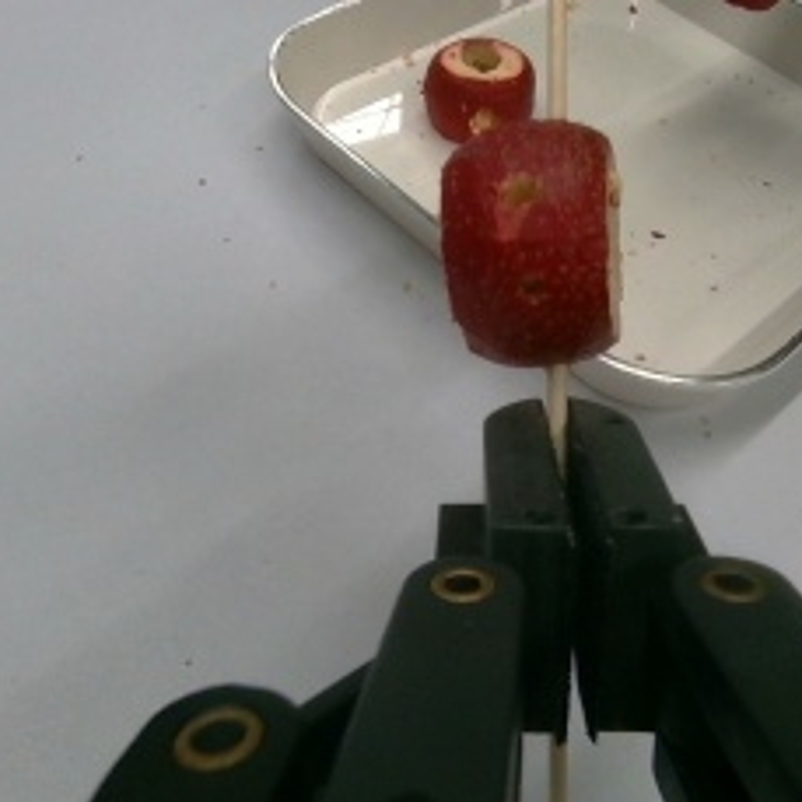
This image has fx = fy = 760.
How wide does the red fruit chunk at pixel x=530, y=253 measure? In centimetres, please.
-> 1.8cm
